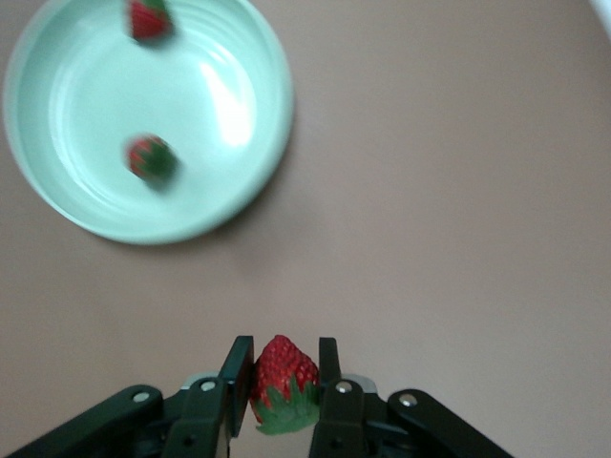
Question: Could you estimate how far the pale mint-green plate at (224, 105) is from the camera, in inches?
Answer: The pale mint-green plate at (224, 105) sits 11.0 in from the camera.

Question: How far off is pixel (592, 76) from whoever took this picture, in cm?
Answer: From where the picture was taken, pixel (592, 76) is about 28.2 cm away.

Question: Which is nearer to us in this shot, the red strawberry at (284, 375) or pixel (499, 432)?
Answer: Looking at the red strawberry at (284, 375) and pixel (499, 432), the camera sits closer to the red strawberry at (284, 375).

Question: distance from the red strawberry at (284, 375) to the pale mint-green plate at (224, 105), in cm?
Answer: The actual distance between the red strawberry at (284, 375) and the pale mint-green plate at (224, 105) is close to 21.3 cm.

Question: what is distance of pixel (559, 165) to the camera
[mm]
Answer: The estimated depth of pixel (559, 165) from the camera is 278 mm.

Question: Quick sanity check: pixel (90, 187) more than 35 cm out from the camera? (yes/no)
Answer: no

